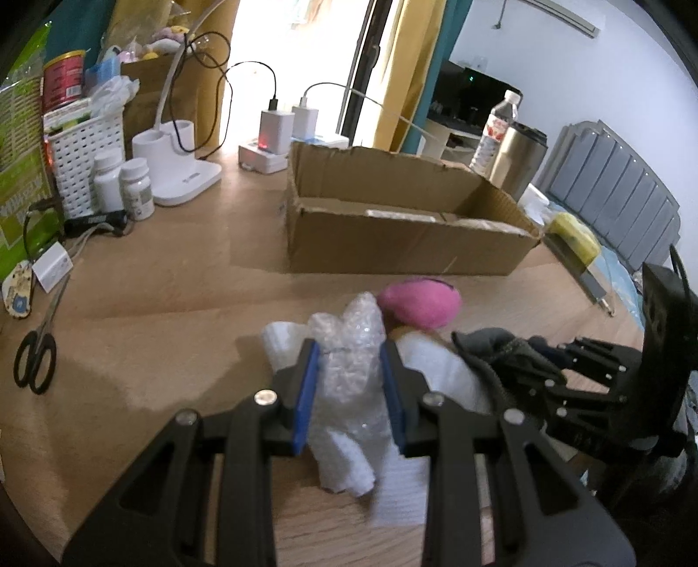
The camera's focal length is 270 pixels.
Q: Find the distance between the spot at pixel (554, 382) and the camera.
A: Approx. 12.6cm
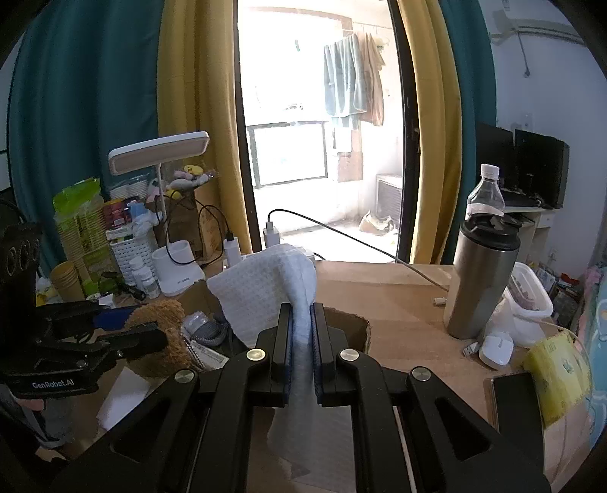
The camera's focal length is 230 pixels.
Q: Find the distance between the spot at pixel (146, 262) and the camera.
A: Approx. 43.7cm
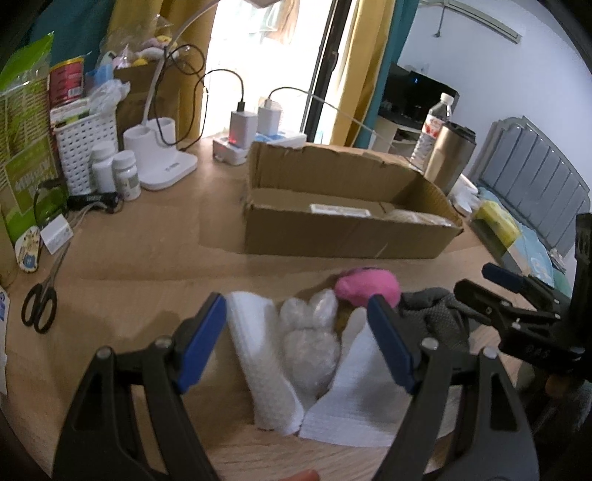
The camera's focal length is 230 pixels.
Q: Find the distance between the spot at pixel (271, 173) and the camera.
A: Approx. 28.1cm
